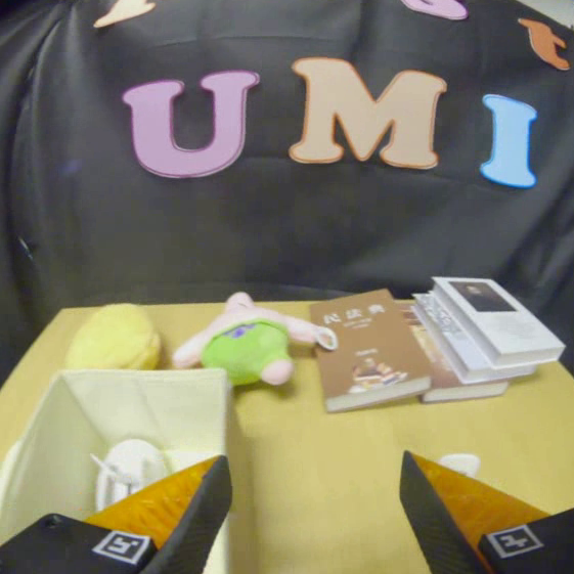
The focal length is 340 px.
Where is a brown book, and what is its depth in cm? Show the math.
Pixel: (369, 351)
Edges: (318, 360), (416, 340)
Apparent size = sqrt((416 - 318)**2 + (360 - 340)**2) = 100 px
Actual size ~ 16.6 cm
Depth = focal length * actual size / apparent size = 340 * 16.6 / 100 = 56.4 cm
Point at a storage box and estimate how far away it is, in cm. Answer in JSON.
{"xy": [188, 404], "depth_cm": 33.4}
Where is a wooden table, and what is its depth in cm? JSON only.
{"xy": [321, 506], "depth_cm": 35.8}
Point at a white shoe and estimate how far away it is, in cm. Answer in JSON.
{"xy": [129, 471], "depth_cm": 30.7}
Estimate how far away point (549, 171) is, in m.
0.634
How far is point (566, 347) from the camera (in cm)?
93.3
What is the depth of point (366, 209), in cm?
72.6
